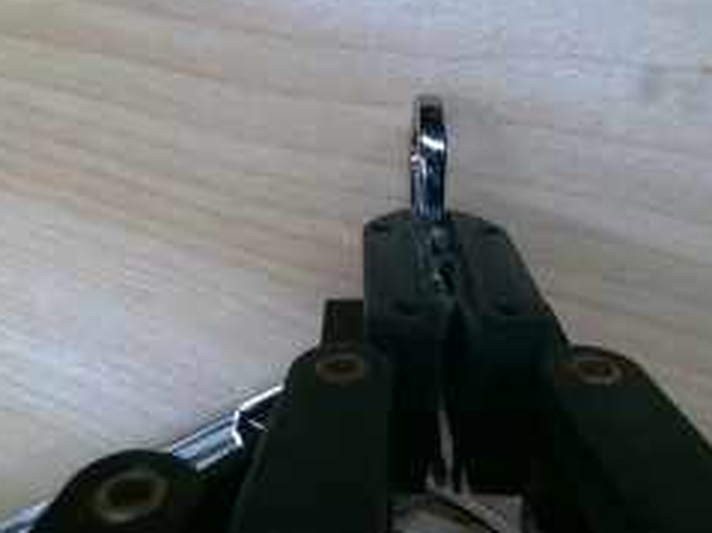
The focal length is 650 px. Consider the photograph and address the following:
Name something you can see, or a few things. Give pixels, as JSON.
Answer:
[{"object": "shiny silver key ring", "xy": [427, 156]}]

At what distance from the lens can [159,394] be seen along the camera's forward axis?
124mm

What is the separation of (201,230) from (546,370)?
7.3 cm

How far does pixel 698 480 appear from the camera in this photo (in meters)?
0.057

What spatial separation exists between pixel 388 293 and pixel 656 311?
0.190 ft

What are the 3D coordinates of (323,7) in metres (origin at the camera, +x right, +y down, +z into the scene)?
(-0.006, -0.049, 0.120)

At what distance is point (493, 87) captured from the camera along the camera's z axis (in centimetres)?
11.7

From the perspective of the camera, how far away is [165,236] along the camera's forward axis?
124 mm

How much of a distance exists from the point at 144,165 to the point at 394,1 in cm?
5.7

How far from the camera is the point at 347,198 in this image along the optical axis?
0.120 meters

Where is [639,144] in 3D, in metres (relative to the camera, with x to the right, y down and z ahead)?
(0.051, -0.022, 0.114)

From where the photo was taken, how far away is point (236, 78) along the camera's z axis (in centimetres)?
12.2

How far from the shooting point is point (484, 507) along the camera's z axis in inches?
3.85

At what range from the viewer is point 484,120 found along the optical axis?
117 mm

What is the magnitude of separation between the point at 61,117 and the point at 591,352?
106 mm
